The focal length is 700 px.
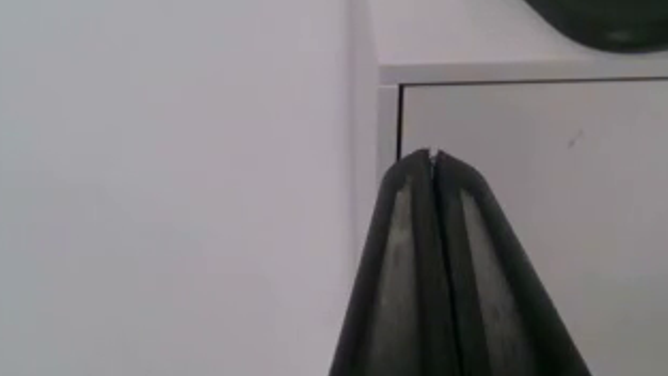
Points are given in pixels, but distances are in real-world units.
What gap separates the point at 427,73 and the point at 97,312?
1.513 feet

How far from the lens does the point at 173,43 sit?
1.503ft

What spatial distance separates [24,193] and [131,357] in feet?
0.639

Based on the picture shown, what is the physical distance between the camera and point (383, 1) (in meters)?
0.262

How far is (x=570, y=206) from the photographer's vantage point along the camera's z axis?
10.56 inches

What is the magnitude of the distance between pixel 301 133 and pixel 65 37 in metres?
0.164

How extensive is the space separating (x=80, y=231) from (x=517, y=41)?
1.351 feet

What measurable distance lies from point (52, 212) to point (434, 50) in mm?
394

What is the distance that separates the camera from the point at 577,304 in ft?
1.009

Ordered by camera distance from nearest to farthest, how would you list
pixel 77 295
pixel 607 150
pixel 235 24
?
pixel 607 150 → pixel 235 24 → pixel 77 295

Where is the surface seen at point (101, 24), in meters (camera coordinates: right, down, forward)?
(-0.147, -0.103, 0.449)

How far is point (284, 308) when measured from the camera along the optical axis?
1.975 ft

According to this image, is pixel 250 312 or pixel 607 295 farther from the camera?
pixel 250 312

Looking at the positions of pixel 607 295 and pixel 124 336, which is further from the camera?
pixel 124 336

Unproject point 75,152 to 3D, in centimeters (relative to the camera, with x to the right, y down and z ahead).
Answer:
(-18.3, -2.5, 50.3)

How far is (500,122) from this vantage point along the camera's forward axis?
0.240m

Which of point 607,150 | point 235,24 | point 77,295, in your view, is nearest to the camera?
point 607,150

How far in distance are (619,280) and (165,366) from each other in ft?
1.522

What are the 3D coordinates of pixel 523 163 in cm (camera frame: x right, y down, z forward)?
(7.0, -0.9, 25.2)

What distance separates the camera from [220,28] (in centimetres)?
45.1

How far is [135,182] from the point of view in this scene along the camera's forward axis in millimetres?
519

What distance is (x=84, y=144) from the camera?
499 millimetres

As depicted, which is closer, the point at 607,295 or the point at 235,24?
the point at 607,295
